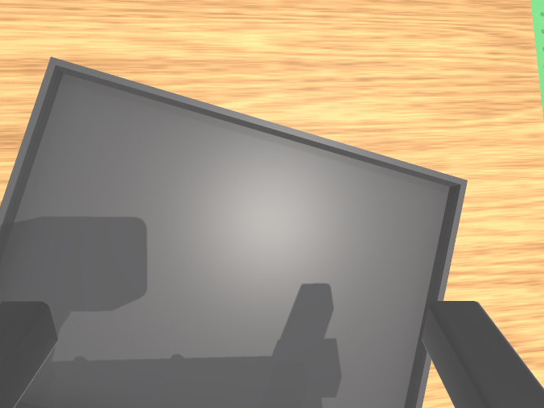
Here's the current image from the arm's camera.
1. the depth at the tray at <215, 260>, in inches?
The depth of the tray at <215, 260> is 7.4 in.
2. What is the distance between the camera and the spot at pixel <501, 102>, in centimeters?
From the lens, the spot at pixel <501, 102> is about 22.0 cm away.
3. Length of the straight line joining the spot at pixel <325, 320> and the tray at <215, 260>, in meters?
The Euclidean distance from the spot at pixel <325, 320> to the tray at <215, 260> measures 0.060 m.
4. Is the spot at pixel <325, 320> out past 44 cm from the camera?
nope
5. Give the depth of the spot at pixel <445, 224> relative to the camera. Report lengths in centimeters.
The distance from the camera to the spot at pixel <445, 224> is 20.3 cm.
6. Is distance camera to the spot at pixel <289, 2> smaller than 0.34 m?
yep
